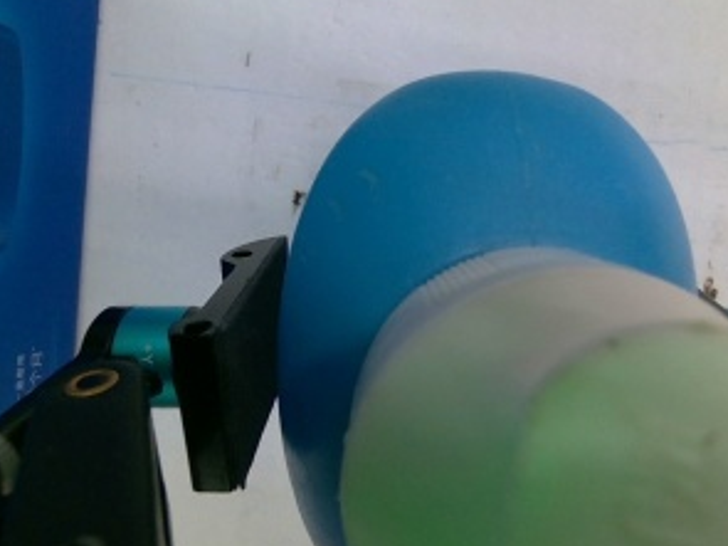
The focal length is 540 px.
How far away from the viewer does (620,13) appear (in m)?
0.20

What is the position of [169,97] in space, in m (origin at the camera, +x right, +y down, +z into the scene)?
(-0.076, -0.069, 0.214)

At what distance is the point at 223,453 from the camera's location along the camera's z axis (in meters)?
0.09

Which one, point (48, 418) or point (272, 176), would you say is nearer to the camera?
point (48, 418)

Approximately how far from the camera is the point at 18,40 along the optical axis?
0.17 m

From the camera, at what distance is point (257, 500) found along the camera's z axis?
0.24 m

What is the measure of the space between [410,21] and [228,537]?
0.23 meters

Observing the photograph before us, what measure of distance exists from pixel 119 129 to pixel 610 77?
0.648 ft

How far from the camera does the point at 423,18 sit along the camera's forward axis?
207 millimetres

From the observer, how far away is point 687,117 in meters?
0.21

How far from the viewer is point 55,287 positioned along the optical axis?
0.21 m

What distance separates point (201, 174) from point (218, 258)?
1.36 inches

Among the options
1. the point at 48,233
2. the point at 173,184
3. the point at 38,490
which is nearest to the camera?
the point at 38,490

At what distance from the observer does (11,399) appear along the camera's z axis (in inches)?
7.63

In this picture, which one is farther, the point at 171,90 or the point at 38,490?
the point at 171,90

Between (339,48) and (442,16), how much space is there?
0.04m

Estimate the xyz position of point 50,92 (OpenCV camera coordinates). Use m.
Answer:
(-0.106, -0.061, 0.187)

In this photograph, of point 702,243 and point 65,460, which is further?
point 702,243

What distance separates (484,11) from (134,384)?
0.626 feet

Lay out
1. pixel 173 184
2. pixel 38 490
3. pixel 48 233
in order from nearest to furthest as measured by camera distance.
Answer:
pixel 38 490
pixel 48 233
pixel 173 184

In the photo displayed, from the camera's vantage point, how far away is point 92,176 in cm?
22.0

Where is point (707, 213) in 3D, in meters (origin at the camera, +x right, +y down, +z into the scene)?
(0.145, -0.025, 0.216)

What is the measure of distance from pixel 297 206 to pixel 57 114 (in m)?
0.09
